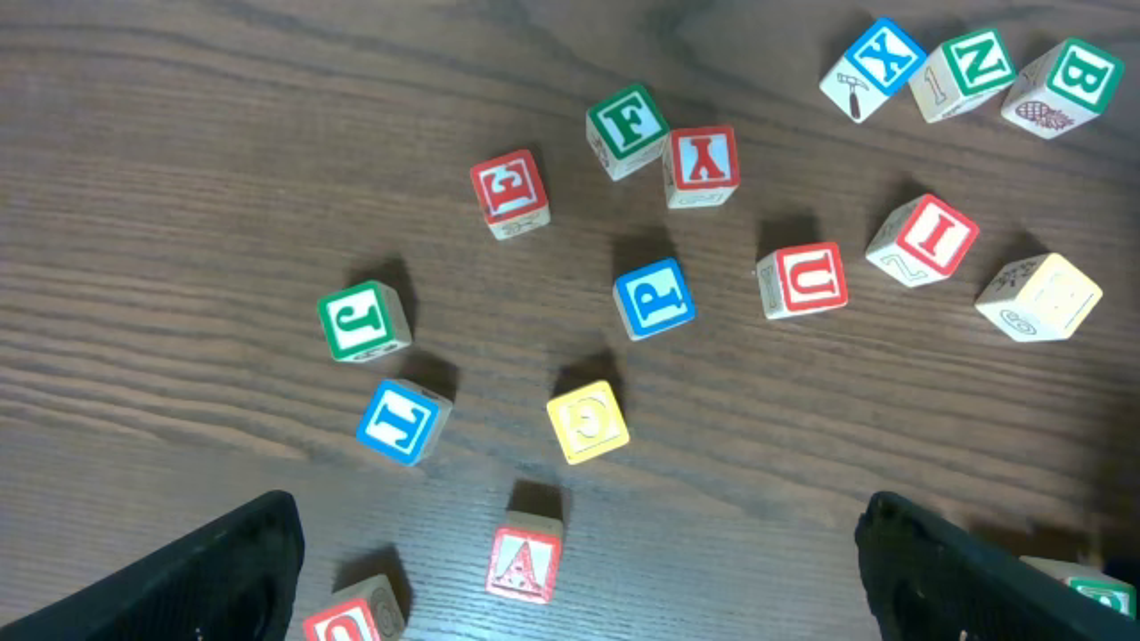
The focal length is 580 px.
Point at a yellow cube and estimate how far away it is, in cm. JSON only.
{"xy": [583, 410], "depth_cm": 26.2}
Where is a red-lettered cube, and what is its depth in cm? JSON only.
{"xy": [504, 177], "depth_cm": 27.2}
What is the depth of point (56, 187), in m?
0.304
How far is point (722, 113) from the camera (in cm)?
30.5
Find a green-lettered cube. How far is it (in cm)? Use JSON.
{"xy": [362, 310], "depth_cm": 26.6}
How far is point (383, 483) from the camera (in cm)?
28.9
